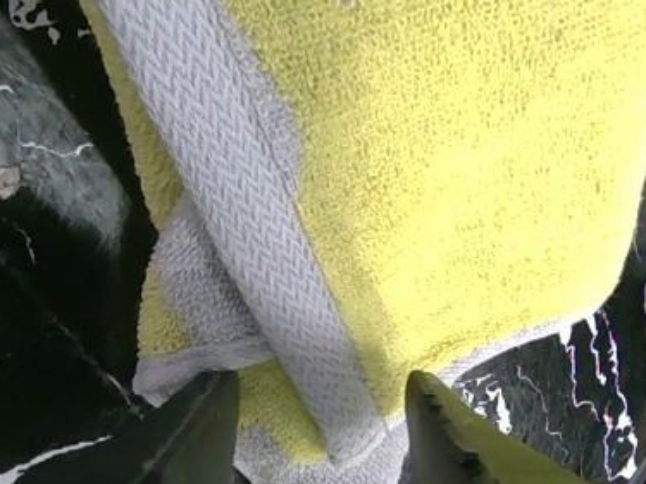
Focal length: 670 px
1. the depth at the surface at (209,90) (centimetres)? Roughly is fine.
11 centimetres
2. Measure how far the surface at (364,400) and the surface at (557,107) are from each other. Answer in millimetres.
73 millimetres
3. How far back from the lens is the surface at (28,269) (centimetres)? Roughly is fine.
13 centimetres
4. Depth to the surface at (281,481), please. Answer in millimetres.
152 millimetres
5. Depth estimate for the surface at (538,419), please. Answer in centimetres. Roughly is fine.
24 centimetres
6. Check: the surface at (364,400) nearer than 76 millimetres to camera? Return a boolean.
false
